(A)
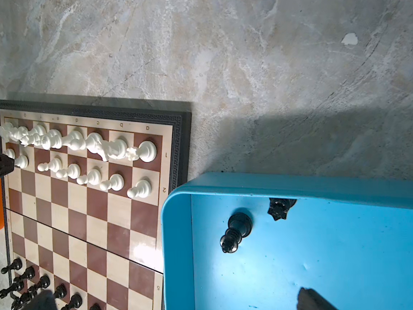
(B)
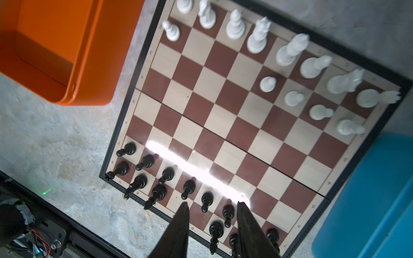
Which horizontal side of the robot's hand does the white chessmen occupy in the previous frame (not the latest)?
Left

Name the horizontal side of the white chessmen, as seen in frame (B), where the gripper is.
Left

